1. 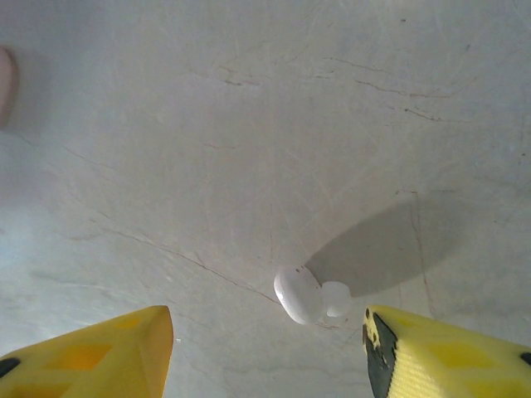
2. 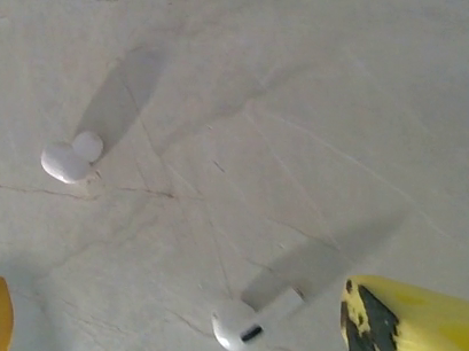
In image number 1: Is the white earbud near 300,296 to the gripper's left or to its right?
My answer: right.
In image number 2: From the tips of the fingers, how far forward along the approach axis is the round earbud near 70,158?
3.5 inches along the approach axis.
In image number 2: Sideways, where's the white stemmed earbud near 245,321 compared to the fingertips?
1.0 inches right to line up with the white stemmed earbud near 245,321.
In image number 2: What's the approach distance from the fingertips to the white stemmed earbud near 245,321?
About 1.7 inches, forward only.
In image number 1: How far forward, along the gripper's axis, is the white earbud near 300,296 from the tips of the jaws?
About 1.0 inches, forward only.
